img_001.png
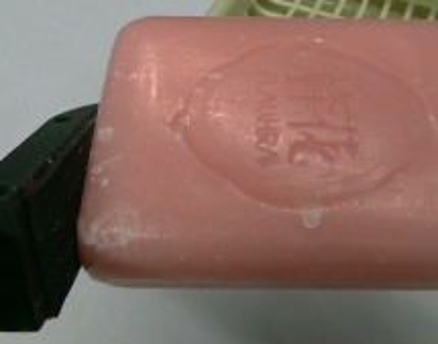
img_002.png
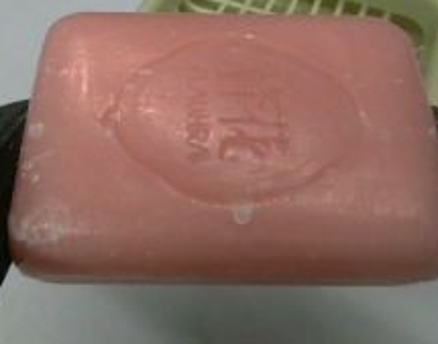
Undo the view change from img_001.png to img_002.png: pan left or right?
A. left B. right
A.
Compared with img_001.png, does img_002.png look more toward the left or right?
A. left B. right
B.
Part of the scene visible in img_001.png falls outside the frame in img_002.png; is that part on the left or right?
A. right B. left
B.
